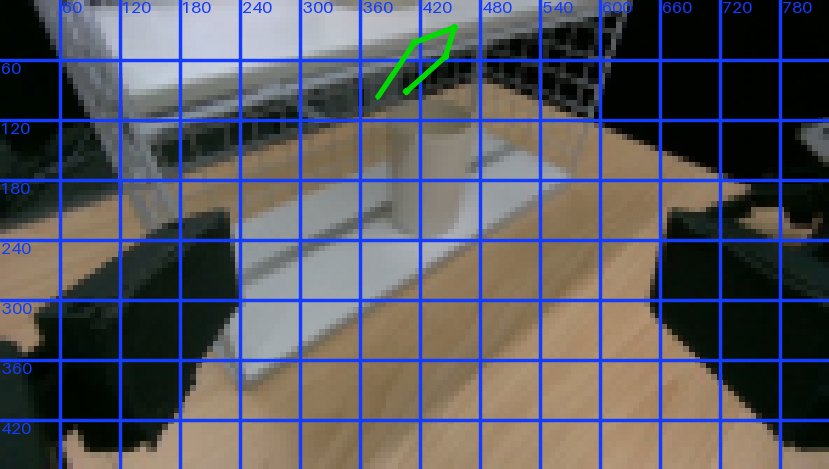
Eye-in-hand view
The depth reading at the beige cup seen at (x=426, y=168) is 33.0 centimeters.
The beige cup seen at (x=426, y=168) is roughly 6.4 centimeters across.
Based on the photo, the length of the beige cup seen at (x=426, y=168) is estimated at 11.9 centimeters.
